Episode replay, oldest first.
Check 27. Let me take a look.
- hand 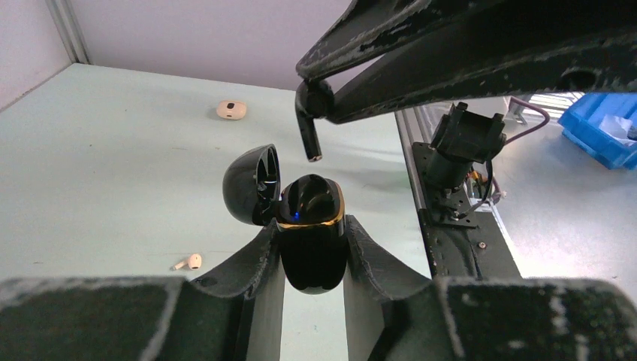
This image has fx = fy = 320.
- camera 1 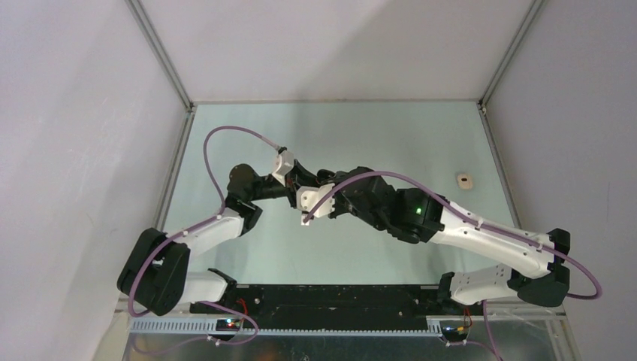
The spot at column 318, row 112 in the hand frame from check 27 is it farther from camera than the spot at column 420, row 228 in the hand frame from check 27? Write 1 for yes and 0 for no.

0

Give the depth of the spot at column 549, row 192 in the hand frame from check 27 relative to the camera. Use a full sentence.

The camera sees the spot at column 549, row 192 in the hand frame from check 27 at a depth of 56.4 centimeters.

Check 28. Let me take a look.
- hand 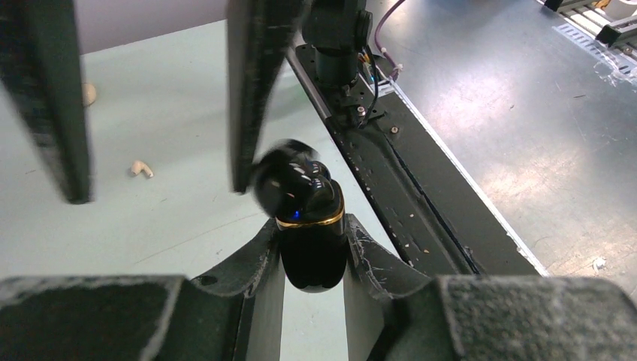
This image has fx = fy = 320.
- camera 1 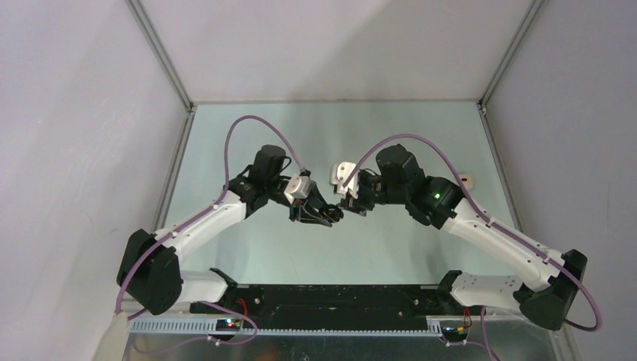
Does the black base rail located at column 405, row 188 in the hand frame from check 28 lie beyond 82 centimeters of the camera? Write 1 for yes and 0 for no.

0

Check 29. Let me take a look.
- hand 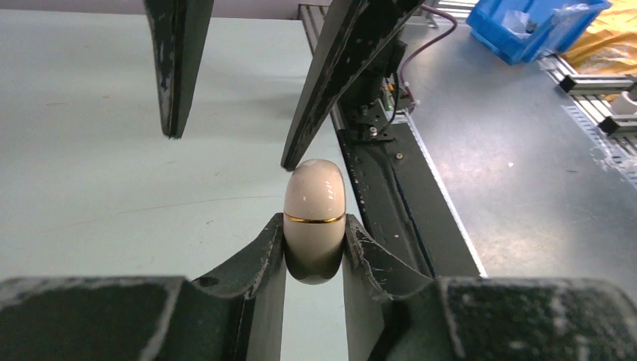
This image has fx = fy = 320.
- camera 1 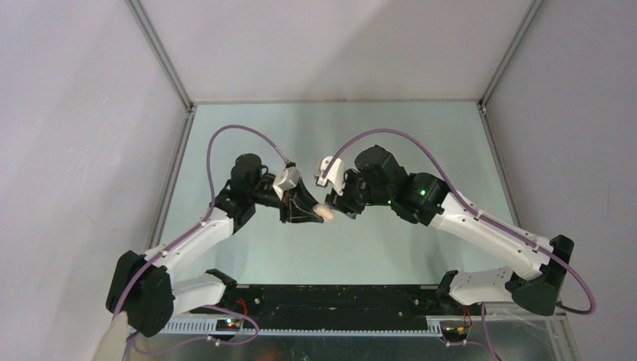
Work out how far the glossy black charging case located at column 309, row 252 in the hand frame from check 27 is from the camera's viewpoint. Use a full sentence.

The depth of the glossy black charging case located at column 309, row 252 in the hand frame from check 27 is 11.5 centimeters.

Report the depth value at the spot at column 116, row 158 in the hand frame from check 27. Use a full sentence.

The spot at column 116, row 158 in the hand frame from check 27 sits 49.6 centimeters from the camera.

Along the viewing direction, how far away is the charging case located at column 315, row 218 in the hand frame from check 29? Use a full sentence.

The charging case located at column 315, row 218 in the hand frame from check 29 appears at a camera distance of 10.9 centimeters.

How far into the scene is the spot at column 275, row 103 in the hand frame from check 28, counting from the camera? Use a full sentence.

The spot at column 275, row 103 in the hand frame from check 28 sits 49.0 centimeters from the camera.

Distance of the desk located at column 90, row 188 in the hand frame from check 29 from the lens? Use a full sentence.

Seen from the camera, the desk located at column 90, row 188 in the hand frame from check 29 lies at a depth of 38.0 centimeters.

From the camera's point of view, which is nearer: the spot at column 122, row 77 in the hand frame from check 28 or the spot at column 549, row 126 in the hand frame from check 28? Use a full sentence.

In the comparison between the spot at column 122, row 77 in the hand frame from check 28 and the spot at column 549, row 126 in the hand frame from check 28, the closer to the camera is the spot at column 549, row 126 in the hand frame from check 28.

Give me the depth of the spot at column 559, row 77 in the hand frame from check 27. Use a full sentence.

The spot at column 559, row 77 in the hand frame from check 27 sits 9.4 centimeters from the camera.

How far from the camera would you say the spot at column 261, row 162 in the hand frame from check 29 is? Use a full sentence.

From the lens, the spot at column 261, row 162 in the hand frame from check 29 is about 44.0 centimeters away.

